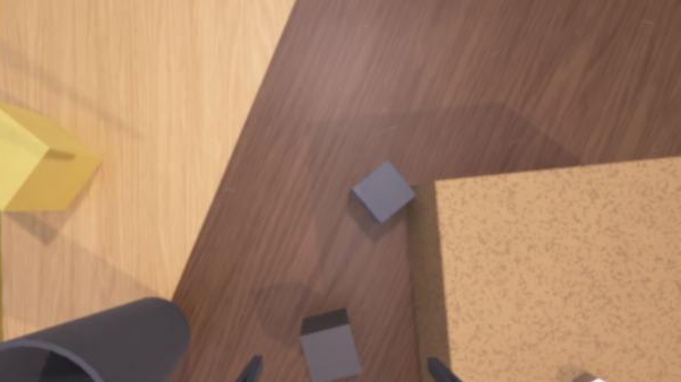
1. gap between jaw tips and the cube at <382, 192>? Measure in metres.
~0.136m
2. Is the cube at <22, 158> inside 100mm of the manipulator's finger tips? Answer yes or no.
no
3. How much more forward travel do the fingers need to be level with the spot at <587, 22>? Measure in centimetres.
~14.7cm
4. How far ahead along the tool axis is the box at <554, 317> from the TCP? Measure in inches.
~3.0in
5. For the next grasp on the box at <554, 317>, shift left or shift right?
right
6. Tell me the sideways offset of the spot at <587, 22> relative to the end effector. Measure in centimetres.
right: 19.8cm
